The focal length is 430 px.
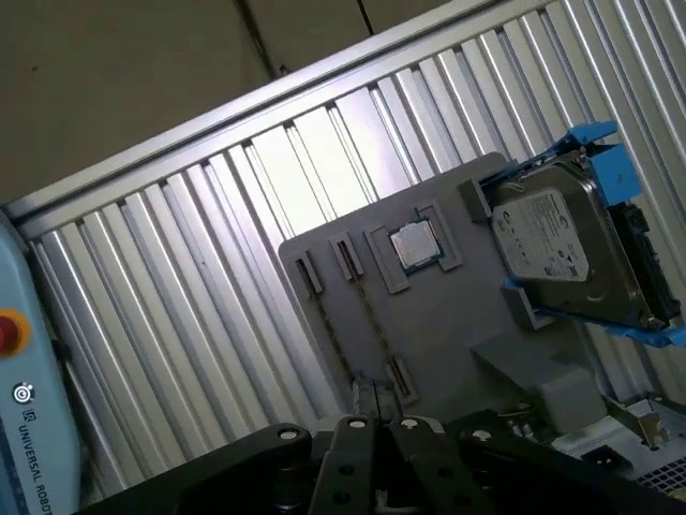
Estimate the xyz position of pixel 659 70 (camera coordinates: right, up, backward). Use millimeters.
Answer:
(272, 164, -360)

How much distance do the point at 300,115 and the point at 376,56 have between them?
83 millimetres

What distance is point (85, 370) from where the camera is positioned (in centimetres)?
36.2

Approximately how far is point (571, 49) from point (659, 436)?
0.307m

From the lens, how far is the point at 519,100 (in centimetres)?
35.8

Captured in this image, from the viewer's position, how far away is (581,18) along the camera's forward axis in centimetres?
36.0

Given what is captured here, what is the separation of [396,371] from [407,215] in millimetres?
129

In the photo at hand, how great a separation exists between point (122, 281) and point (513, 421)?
33.3 cm

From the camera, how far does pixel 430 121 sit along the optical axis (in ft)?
1.174

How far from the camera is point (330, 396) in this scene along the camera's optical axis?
1.182 feet

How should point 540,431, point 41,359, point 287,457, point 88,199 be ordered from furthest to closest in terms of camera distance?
point 88,199 → point 41,359 → point 540,431 → point 287,457

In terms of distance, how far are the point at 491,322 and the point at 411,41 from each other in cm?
24.9

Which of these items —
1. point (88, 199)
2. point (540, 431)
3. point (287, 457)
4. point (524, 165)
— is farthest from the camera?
point (88, 199)

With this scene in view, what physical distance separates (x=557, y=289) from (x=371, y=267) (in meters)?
0.139

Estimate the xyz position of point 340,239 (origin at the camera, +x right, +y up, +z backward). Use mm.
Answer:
(-3, 18, -343)

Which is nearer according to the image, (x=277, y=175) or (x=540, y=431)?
(x=540, y=431)

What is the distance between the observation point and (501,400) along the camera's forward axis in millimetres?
356

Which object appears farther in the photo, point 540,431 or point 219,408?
point 219,408

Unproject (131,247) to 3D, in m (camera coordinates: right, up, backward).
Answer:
(-0.182, 0.012, -0.361)

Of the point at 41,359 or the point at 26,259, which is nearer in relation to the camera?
the point at 41,359

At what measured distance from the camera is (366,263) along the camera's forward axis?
350 millimetres

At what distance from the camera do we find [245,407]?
1.188ft

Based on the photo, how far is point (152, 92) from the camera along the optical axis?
911 mm
